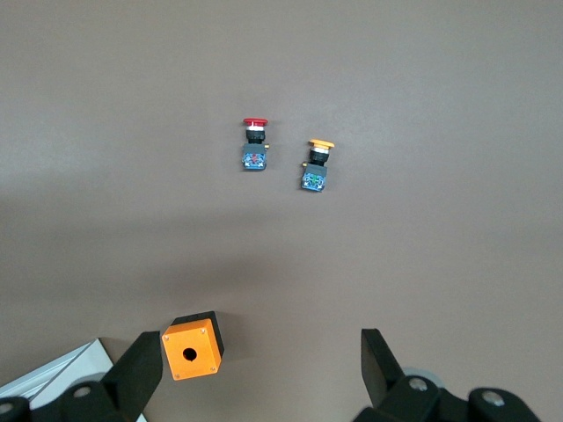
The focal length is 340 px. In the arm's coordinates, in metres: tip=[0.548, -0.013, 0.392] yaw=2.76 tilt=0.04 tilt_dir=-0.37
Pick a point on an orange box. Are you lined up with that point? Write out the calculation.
Orange box: pixel (194, 349)
Going straight down, the gripper lands at: (284, 220)
Gap right in the picture ≈ -0.139 m
Gap up in the picture ≈ -0.193 m
Picture right, in the arm's axes = (cos(yaw), sin(yaw)) = (cos(2.76), sin(2.76)) = (-0.928, 0.372)
Picture up, in the arm's axes = (-sin(yaw), cos(yaw)) = (-0.372, -0.928)
Move = gap right × picture right + gap up × picture up = -0.139 × (-0.928, 0.372) + (-0.193) × (-0.372, -0.928) = (0.201, 0.127) m
Goal = tip + move = (0.548, -0.013) + (0.201, 0.127) = (0.749, 0.114) m
Length of the move = √(0.201² + 0.127²) = 0.238 m
Lined up (within 0.02 m)? 0.238 ≥ 0.02, so no
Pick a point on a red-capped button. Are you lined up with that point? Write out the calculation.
Red-capped button: pixel (251, 120)
Going straight down, the gripper lands at: (284, 220)
Gap right in the picture ≈ -0.048 m
Gap up in the picture ≈ 0.156 m
Picture right, in the arm's axes = (cos(yaw), sin(yaw)) = (cos(2.76), sin(2.76)) = (-0.928, 0.372)
Picture up, in the arm's axes = (-sin(yaw), cos(yaw)) = (-0.372, -0.928)
Move = gap right × picture right + gap up × picture up = -0.048 × (-0.928, 0.372) + 0.156 × (-0.372, -0.928) = (-0.013, -0.163) m
Goal = tip + move = (0.548, -0.013) + (-0.013, -0.163) = (0.535, -0.176) m
Length of the move = √((-0.013)² + (-0.163)²) = 0.164 m
Lined up (within 0.02 m)? 0.164 ≥ 0.02, so no
